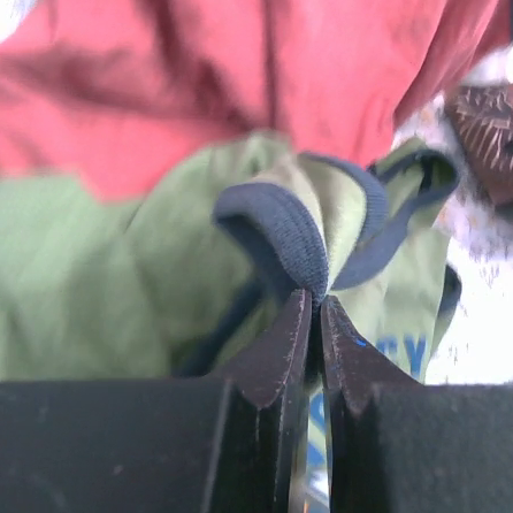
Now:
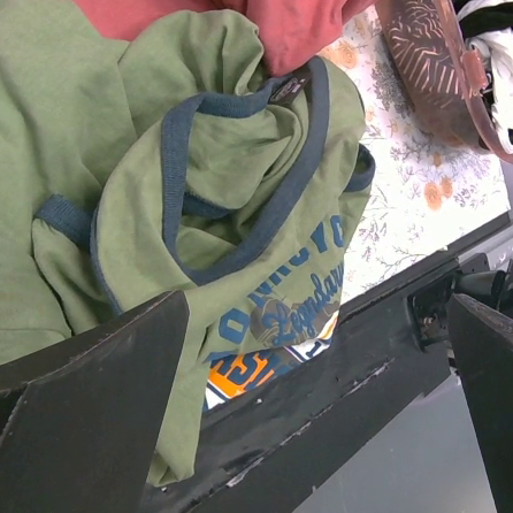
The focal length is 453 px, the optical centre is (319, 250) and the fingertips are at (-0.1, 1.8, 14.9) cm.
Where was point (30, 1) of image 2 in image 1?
[23, 187]
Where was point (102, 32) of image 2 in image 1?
[111, 197]
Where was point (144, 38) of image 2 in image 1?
[159, 190]
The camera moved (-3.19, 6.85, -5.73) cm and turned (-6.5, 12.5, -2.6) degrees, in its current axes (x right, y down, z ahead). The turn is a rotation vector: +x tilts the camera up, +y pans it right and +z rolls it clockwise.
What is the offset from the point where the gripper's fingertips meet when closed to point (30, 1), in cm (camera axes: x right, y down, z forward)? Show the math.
In image 1: (23, 187)
Lens distortion: small
Without the rotation = (23, 187) rotated by (6.5, -12.5, 2.6) degrees = (-151, 96)
Disparity in x = -151 - 30 = -181 px
Pixels from centre = -151 - 319 = -470 px
Depth = (focal length × move right - pixels from centre × move ahead) / disparity = (453 × (-3.19) - (-470) × (-5.73)) / (-181) = (-1445.07 - 2693.1) / (-181) = -4138.17 / (-181) = 22.9 cm
Right of the camera ≈ -14.9 cm
Down from the camera ≈ -12.8 cm
From the fingertips = (right, down, depth) - fingertips = (-14.9, -12.8, 22.9) - (-0.1, 1.8, 14.9) = (-14.8, -14.6, 8.0) cm
Between the fingers? no
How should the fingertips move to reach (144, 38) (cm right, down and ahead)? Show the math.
In image 1: (159, 190)
Lens distortion: small
Without the rotation = (159, 190) rotated by (6.5, -12.5, 2.6) degrees = (35, 116)
Disparity in x = 35 - 144 = -109 px
Pixels from centre = 35 - 319 = -284 px
Depth = (focal length × move right - pixels from centre × move ahead) / disparity = (453 × (-3.19) - (-284) × (-5.73)) / (-109) = (-1445.07 - 1627.32) / (-109) = -3072.39 / (-109) = 28.2 cm
Right of the camera ≈ -11.1 cm
Down from the camera ≈ -13.4 cm
From the fingertips = (right, down, depth) - fingertips = (-11.1, -13.4, 28.2) - (-0.1, 1.8, 14.9) = (-11.0, -15.2, 13.3) cm
Between the fingers? no
